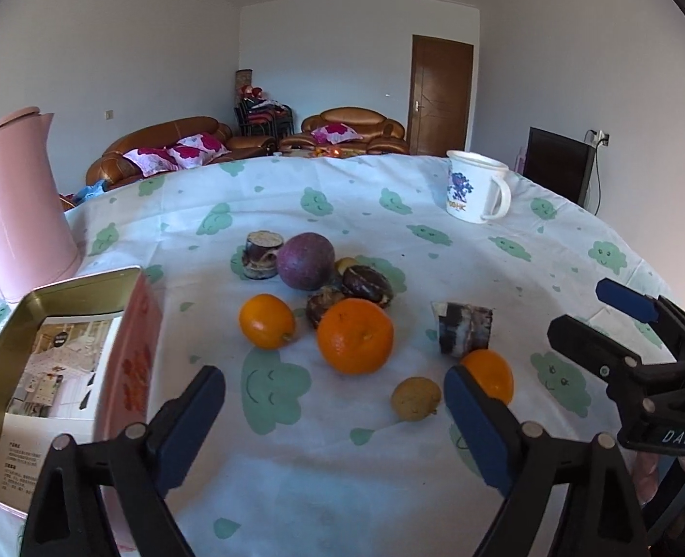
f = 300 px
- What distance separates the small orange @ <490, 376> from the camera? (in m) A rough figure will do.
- 0.15 m from the camera.
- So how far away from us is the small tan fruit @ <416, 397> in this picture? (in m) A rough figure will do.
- Maybe 0.15 m.
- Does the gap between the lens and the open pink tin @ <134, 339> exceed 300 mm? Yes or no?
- no
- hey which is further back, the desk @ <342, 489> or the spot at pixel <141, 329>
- Probably the spot at pixel <141, 329>.
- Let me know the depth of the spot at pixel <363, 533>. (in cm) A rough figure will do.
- Maybe 10 cm.
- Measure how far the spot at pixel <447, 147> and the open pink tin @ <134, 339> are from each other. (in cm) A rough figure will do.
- 450 cm or so.
